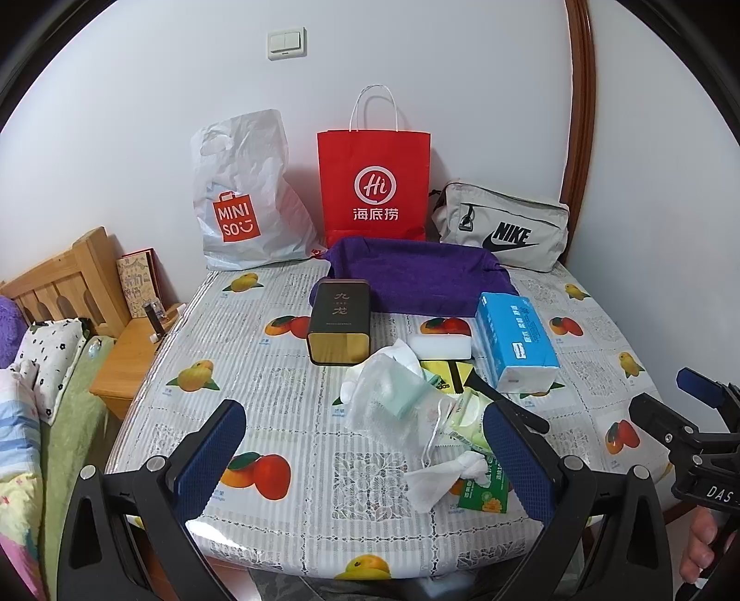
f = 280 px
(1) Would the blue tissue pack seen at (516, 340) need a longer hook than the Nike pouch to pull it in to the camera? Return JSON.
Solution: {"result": "no"}
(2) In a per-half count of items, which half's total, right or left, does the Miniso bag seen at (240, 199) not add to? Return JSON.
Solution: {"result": "right"}
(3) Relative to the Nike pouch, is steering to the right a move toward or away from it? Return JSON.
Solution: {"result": "toward"}
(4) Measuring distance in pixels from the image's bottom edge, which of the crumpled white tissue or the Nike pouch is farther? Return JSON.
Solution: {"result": "the Nike pouch"}
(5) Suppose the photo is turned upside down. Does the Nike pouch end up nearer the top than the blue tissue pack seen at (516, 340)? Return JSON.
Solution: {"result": "no"}
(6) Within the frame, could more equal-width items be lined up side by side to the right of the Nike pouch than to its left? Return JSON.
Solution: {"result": "no"}
